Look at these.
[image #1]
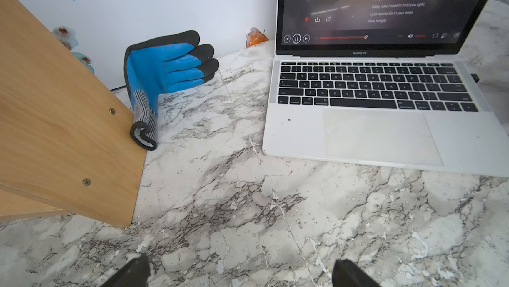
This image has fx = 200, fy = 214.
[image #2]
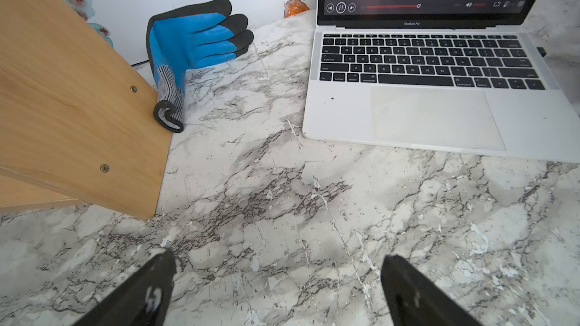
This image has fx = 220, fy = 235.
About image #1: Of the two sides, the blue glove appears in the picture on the left.
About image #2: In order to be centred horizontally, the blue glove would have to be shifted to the right.
